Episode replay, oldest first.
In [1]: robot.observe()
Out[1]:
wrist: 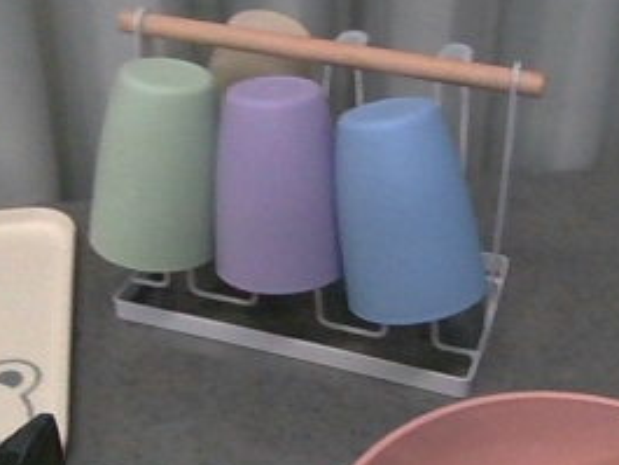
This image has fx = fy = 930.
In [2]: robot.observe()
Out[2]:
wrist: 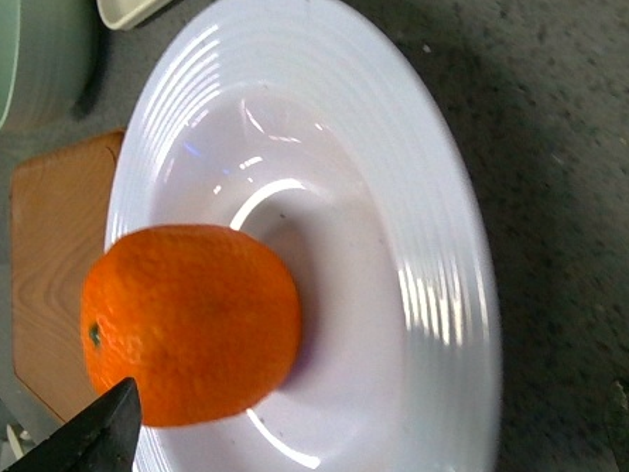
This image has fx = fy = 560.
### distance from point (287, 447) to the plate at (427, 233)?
About 12.0 cm

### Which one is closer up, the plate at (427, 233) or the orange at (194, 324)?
The plate

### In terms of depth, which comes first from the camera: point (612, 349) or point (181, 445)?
Point (612, 349)

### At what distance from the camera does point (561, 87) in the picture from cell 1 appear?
About 77.0 cm

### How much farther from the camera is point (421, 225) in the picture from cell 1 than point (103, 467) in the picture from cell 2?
40.2 cm

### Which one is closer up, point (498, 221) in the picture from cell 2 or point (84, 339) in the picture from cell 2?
Point (498, 221) in the picture from cell 2

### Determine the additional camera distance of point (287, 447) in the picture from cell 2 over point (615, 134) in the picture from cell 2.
About 8.3 cm

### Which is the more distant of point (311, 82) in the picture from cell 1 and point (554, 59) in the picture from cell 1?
Point (554, 59) in the picture from cell 1

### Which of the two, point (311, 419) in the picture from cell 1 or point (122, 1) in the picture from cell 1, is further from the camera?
Point (122, 1) in the picture from cell 1

